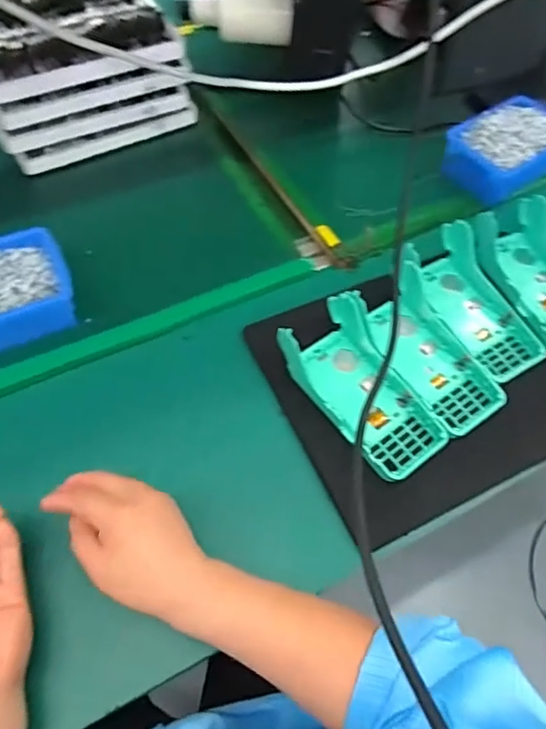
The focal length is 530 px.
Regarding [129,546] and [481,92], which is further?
[481,92]

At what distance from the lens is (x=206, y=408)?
1.707 feet

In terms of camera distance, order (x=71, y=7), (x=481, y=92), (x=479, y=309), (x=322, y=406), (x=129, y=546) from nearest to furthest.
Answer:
(x=129, y=546) → (x=322, y=406) → (x=479, y=309) → (x=71, y=7) → (x=481, y=92)

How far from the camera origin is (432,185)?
0.662 m

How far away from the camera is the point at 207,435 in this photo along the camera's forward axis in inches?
20.14

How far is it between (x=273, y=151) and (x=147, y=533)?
555 mm

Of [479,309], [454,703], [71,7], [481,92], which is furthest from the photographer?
[481,92]

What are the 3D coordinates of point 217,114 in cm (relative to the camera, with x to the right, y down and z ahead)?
(-7.6, -34.0, 73.4)

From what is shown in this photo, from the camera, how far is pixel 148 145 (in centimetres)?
68.6

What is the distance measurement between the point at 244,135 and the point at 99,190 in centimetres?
21.7

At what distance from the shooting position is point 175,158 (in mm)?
685

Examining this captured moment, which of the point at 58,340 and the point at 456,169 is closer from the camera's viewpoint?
the point at 58,340

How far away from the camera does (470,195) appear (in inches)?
25.59

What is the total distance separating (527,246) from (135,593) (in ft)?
1.806

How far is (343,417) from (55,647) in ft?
0.977

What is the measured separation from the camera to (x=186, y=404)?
0.519m

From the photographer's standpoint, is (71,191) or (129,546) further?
(71,191)

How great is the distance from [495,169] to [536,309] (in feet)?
0.586

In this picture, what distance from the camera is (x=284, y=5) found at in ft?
2.251

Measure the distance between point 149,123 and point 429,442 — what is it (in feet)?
1.670

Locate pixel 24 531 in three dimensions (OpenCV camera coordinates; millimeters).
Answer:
(-199, 135, 432)

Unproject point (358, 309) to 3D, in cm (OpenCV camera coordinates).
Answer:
(8.2, -5.3, 51.0)

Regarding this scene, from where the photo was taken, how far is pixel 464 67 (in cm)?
65.1
